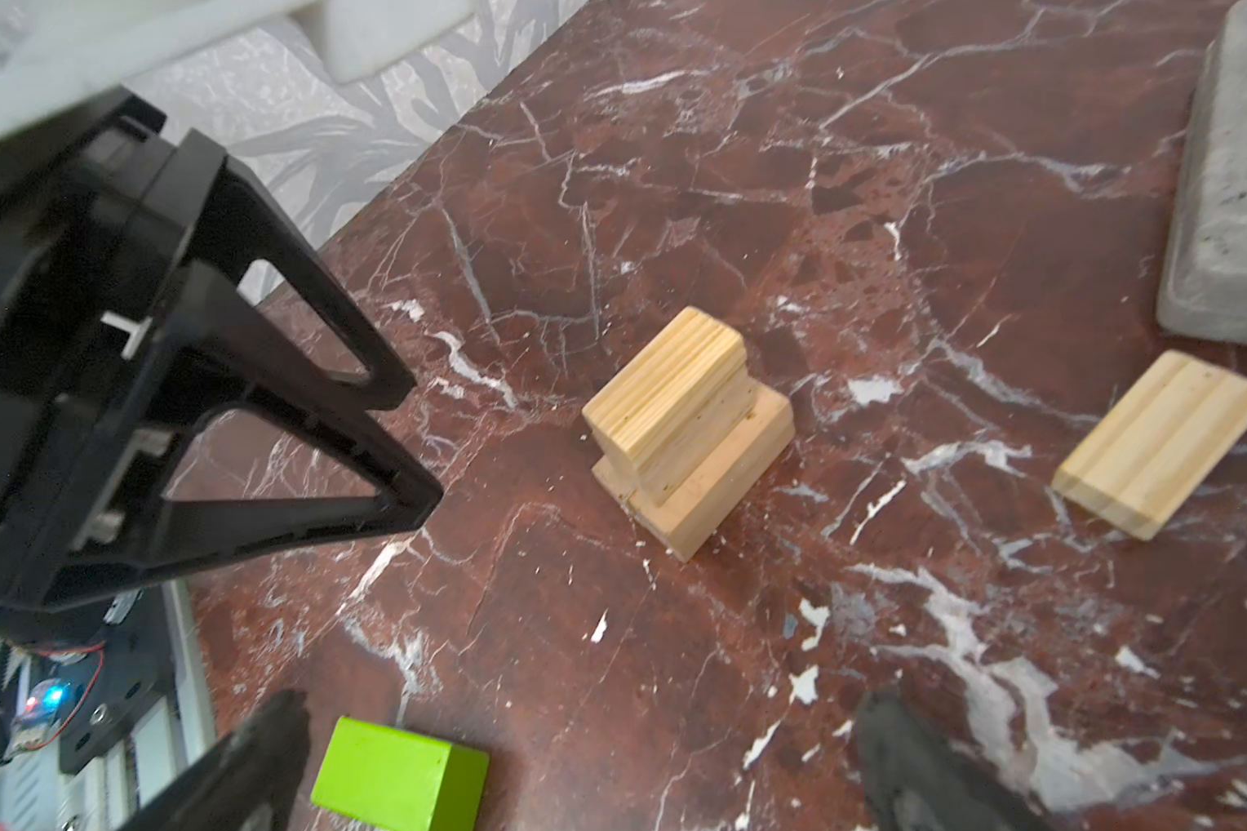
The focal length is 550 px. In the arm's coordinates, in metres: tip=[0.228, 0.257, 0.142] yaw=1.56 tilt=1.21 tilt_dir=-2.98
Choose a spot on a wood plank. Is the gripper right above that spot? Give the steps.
Wood plank: at (1176, 423)
Going straight down, the gripper lands at: (728, 808)
Gap right in the picture ≈ 0.171 m
Gap up in the picture ≈ 0.091 m
Picture right, in the arm's axes = (cos(yaw), sin(yaw)) = (cos(1.56), sin(1.56)) = (0.011, 1.000)
Picture up, in the arm's axes = (-sin(yaw), cos(yaw)) = (-1.000, 0.011)
Move = gap right * picture right + gap up * picture up = 0.171 * (0.011, 1.000) + 0.091 * (-1.000, 0.011) = (-0.089, 0.172) m
New position = tip + move = (0.228, 0.257) + (-0.089, 0.172) = (0.139, 0.429) m
Distance to move = sqrt((-0.089)^2 + 0.172^2) = 0.194 m
Lined up (within 0.02 m)? 0.194 >= 0.02, so no
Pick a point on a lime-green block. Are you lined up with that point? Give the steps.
Lime-green block: at (397, 779)
Going straight down, the gripper lands at: (728, 808)
Gap right in the picture ≈ -0.118 m
Gap up in the picture ≈ 0.012 m
Picture right, in the arm's axes = (cos(yaw), sin(yaw)) = (cos(1.56), sin(1.56)) = (0.011, 1.000)
Picture up, in the arm's axes = (-sin(yaw), cos(yaw)) = (-1.000, 0.011)
Move = gap right * picture right + gap up * picture up = -0.118 * (0.011, 1.000) + 0.012 * (-1.000, 0.011) = (-0.013, -0.118) m
New position = tip + move = (0.228, 0.257) + (-0.013, -0.118) = (0.215, 0.139) m
Distance to move = sqrt((-0.013)^2 + (-0.118)^2) = 0.119 m
Lined up (within 0.02 m)? 0.119 >= 0.02, so no
